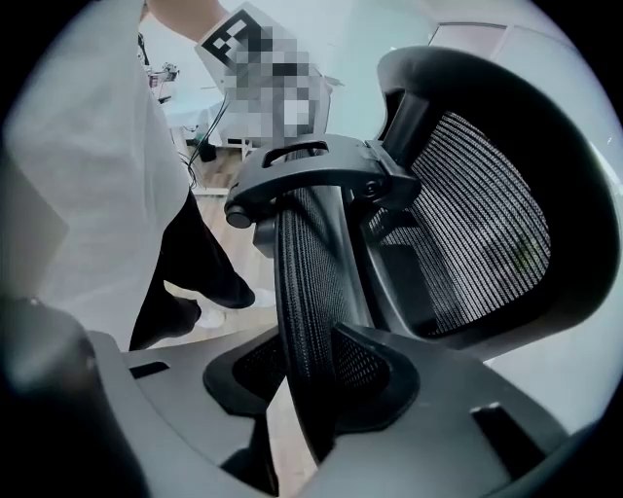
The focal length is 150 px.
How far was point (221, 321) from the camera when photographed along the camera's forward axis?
2.212 ft

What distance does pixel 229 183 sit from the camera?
46.96 inches

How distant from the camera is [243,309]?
29.61 inches

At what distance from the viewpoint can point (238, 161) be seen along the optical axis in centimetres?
137.5
